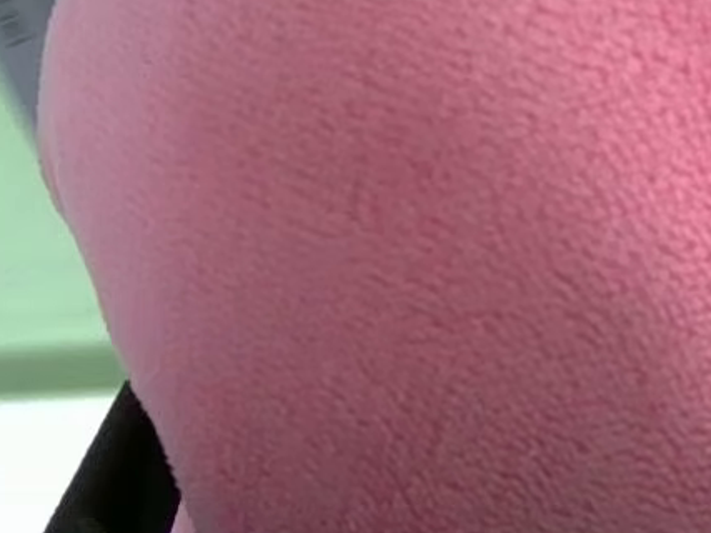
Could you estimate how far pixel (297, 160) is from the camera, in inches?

about 3 inches

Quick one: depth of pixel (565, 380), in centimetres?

about 7 centimetres

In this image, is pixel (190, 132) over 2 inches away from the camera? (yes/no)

yes

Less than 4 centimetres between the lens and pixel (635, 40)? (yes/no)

no

